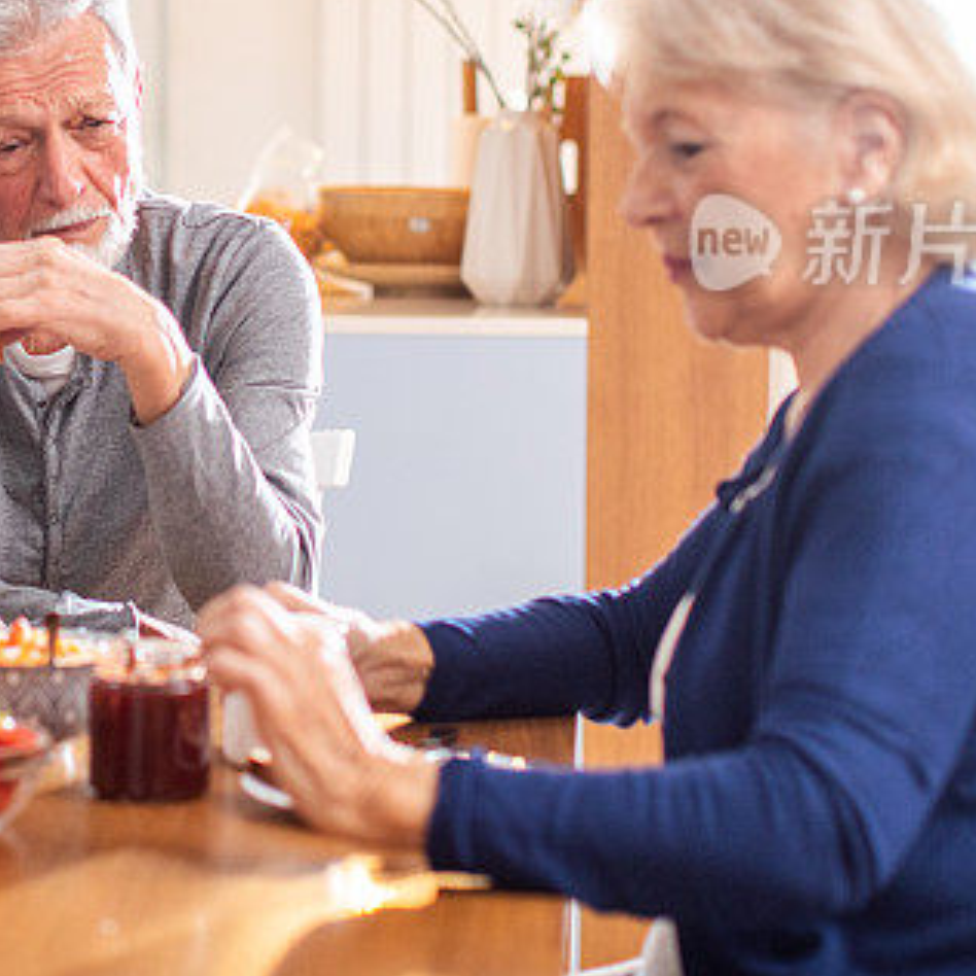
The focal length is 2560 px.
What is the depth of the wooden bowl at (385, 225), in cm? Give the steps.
Opposite edges: (319, 222), (466, 226)
Physical size ~ 25.4 cm
Size in pixels = sqrt((466 - 319)**2 + (226 - 222)**2) = 147 px
Distance from the camera = focal length * physical size / size in pixels = 2560 * 25.4 / 147 = 442.3 cm
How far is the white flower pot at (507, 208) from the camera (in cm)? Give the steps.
Opposite edges: (514, 109), (513, 307)
Physical size ~ 32.2 cm
Size in pixels = sqrt((514 - 513)**2 + (307 - 109)**2) = 198 px
Distance from the camera = focal length * physical size / size in pixels = 2560 * 32.2 / 198 = 416.3 cm
